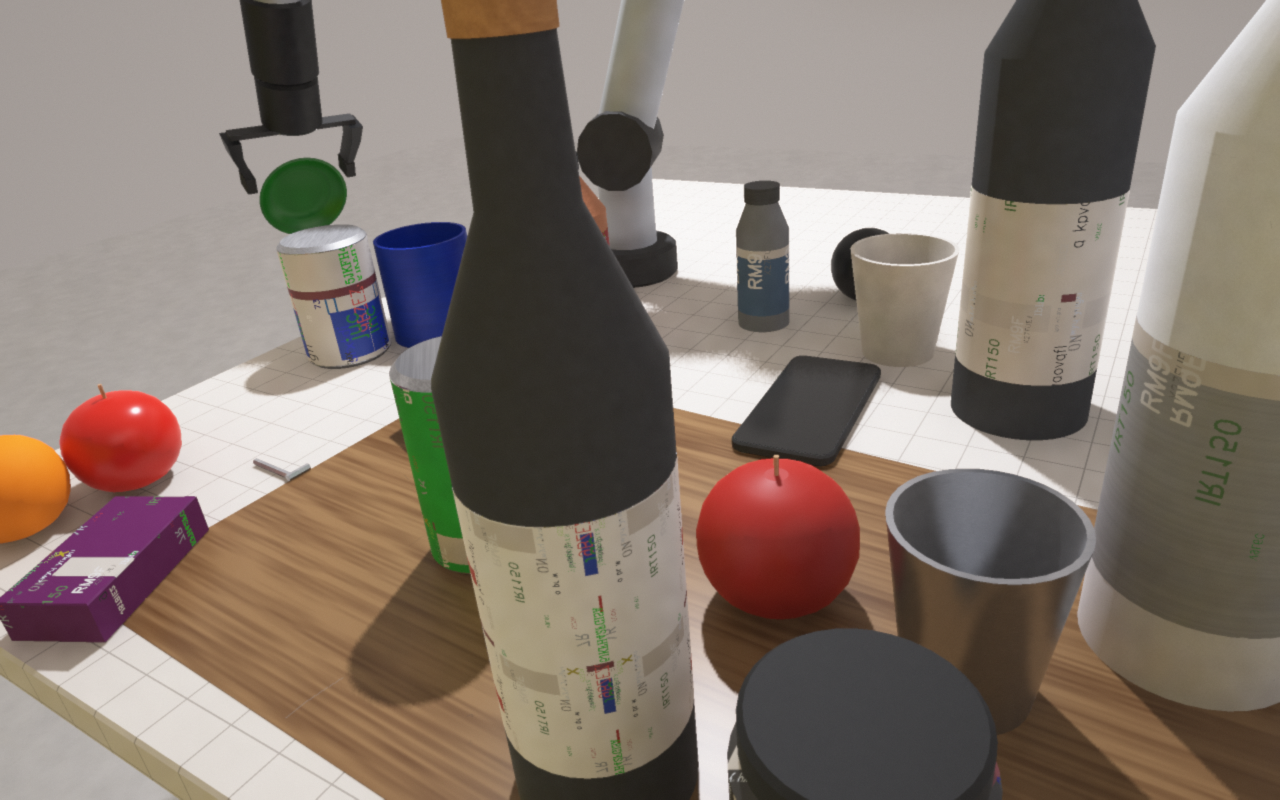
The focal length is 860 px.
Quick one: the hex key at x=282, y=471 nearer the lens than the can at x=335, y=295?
Yes.

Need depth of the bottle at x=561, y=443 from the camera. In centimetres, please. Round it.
Approximately 24 centimetres.

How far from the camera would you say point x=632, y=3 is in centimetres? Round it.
Approximately 77 centimetres.

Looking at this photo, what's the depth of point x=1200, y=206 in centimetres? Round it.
Approximately 29 centimetres.

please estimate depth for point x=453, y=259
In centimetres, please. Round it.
Approximately 75 centimetres.

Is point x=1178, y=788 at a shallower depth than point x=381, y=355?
Yes.

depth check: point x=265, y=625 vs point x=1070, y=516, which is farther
Point x=265, y=625.

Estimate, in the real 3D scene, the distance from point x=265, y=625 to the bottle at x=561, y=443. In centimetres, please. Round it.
Approximately 30 centimetres.

